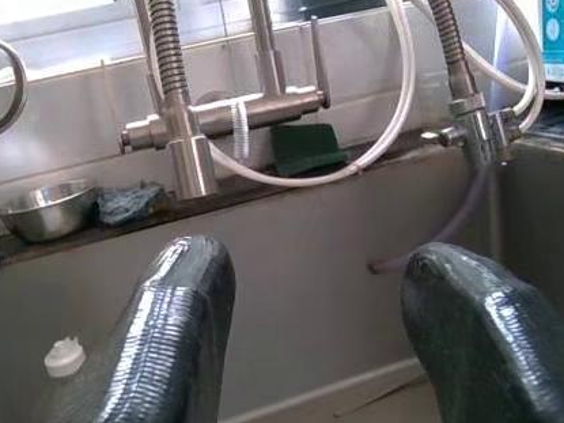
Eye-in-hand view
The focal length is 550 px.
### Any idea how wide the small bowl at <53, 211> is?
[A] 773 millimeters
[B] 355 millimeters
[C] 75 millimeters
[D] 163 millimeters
[C] 75 millimeters

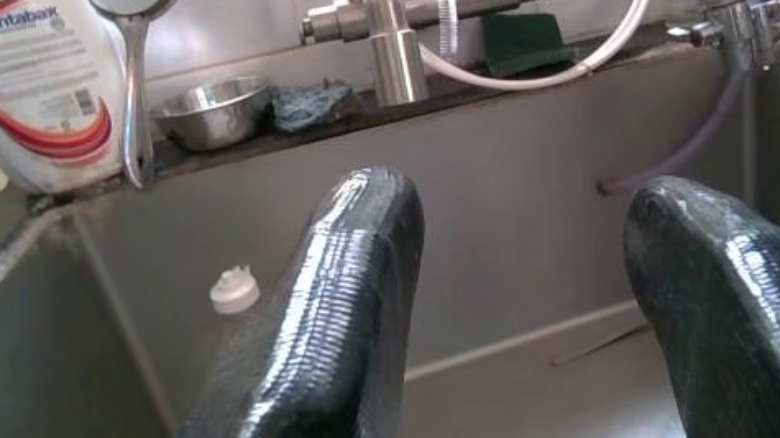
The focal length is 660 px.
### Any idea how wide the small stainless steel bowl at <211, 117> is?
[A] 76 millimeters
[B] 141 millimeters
[A] 76 millimeters

